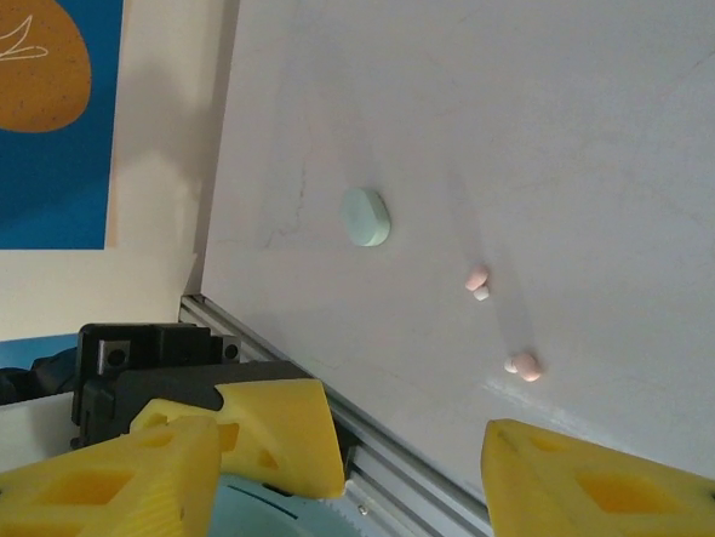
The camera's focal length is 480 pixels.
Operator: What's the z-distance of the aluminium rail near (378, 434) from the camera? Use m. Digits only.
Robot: 0.477
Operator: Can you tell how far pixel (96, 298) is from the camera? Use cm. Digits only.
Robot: 67.1
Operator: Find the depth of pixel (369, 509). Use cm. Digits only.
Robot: 48.7
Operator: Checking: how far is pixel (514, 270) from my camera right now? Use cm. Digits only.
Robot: 37.1
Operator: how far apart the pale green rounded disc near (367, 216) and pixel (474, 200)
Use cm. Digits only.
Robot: 10.1
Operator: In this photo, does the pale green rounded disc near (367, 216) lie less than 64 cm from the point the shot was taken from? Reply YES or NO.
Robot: YES.
